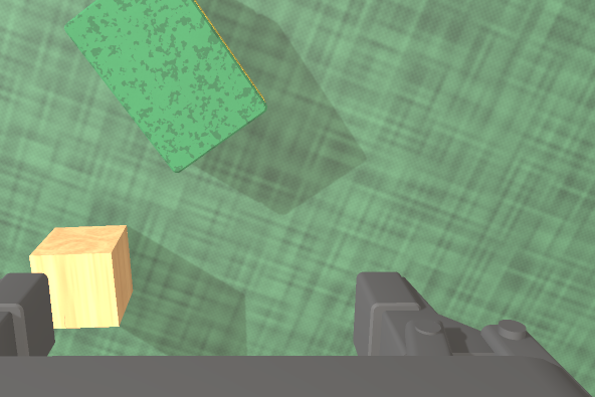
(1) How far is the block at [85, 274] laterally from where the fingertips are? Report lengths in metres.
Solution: 0.070 metres to the left
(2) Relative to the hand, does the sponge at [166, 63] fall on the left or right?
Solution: left
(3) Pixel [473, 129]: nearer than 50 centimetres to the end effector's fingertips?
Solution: yes
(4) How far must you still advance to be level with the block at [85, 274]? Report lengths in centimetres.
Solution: 13.9 centimetres
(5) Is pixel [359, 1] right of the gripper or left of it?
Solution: right
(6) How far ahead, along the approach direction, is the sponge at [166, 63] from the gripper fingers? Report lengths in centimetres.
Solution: 14.7 centimetres
